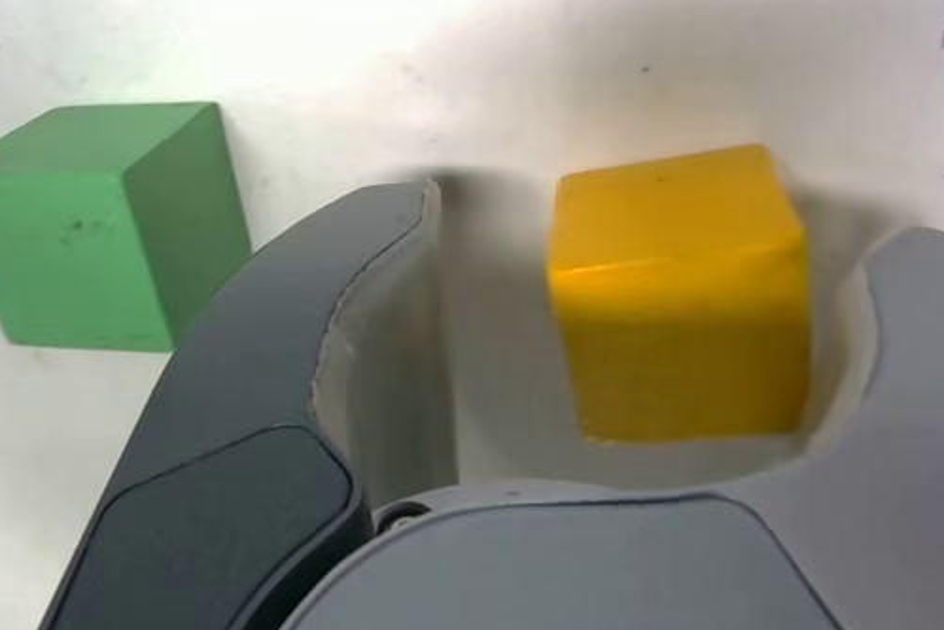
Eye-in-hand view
Pretend the robot grabs the yellow cube at (683, 303) and brings it to the green cube at (80, 239). Does the gripper carry it left or right in the frame?
left
Fingers open to 0.7 in. Is the yellow cube at (683, 303) too wide for them?
yes
